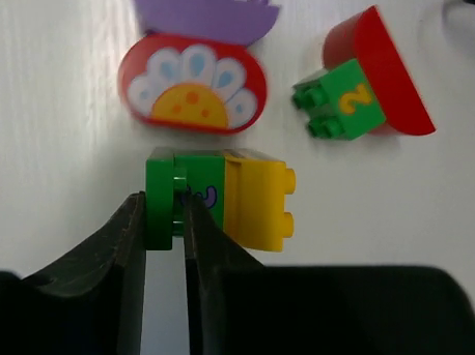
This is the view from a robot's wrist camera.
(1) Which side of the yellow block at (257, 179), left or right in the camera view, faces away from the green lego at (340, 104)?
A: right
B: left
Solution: B
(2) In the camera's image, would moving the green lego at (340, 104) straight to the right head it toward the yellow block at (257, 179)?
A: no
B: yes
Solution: A
